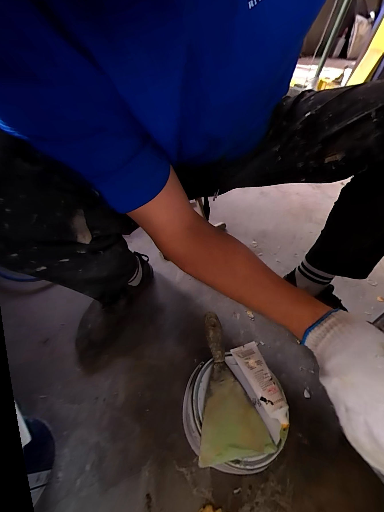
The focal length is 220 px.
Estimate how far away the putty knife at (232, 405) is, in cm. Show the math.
Opposite edges: (215, 314), (209, 467)
Real size parallel to the image plane ~ 25.6 cm
Apparent size = sqrt((215 - 209)**2 + (467 - 314)**2) = 153 px
Depth = focal length * real size / apparent size = 220 * 25.6 / 153 = 36.8 cm
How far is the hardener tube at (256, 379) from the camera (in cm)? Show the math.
Opposite edges: (242, 346), (287, 426)
Real size parallel to the image plane ~ 15.2 cm
Apparent size = sqrt((287 - 242)**2 + (426 - 346)**2) = 92 px
Depth = focal length * real size / apparent size = 220 * 15.2 / 92 = 36.3 cm
